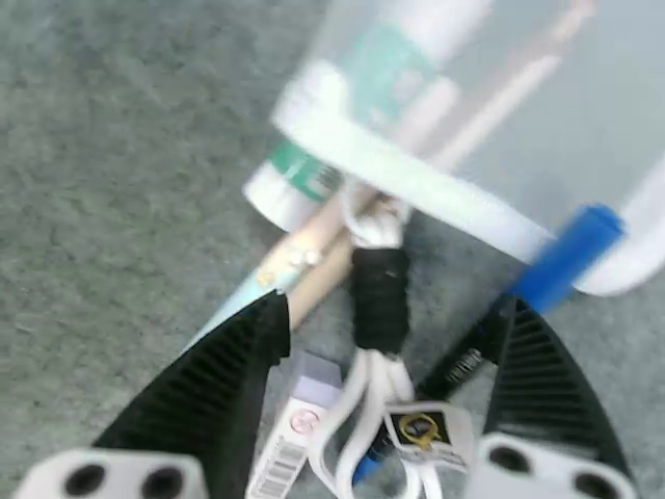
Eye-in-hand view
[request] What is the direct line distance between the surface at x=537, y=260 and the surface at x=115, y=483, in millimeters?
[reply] 124 millimetres
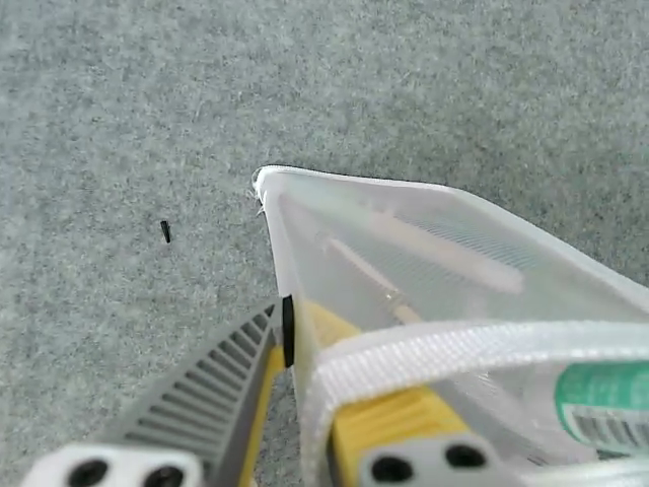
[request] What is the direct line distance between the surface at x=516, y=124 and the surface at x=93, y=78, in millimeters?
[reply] 284 millimetres
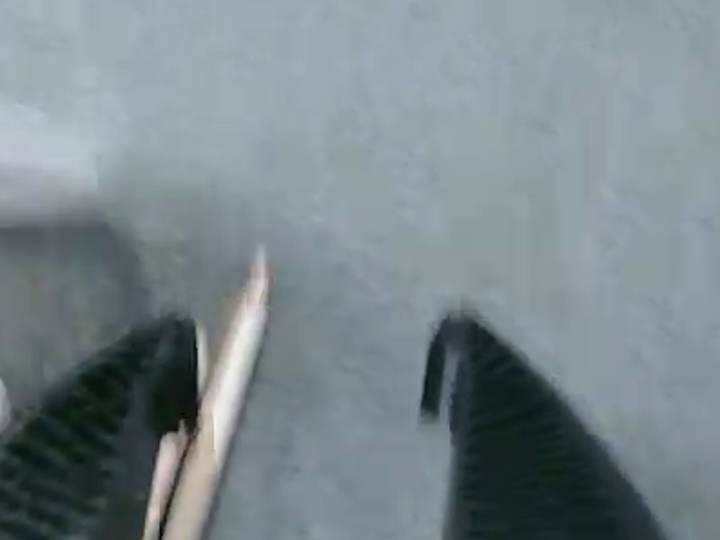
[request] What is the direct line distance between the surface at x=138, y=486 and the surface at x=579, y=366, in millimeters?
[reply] 231 millimetres
